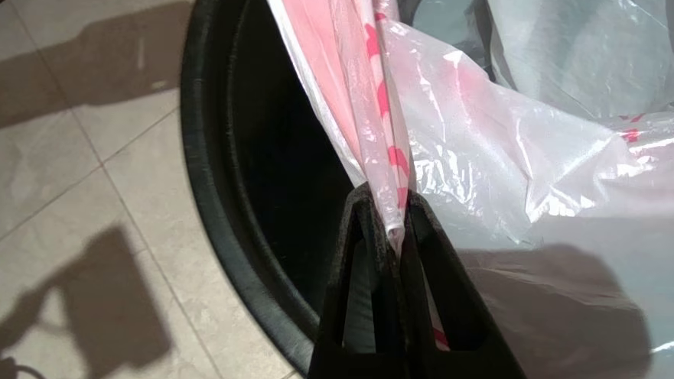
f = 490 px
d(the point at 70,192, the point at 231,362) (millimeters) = 264
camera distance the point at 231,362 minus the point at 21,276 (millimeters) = -78
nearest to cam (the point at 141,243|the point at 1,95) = point at 141,243
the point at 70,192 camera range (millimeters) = 533
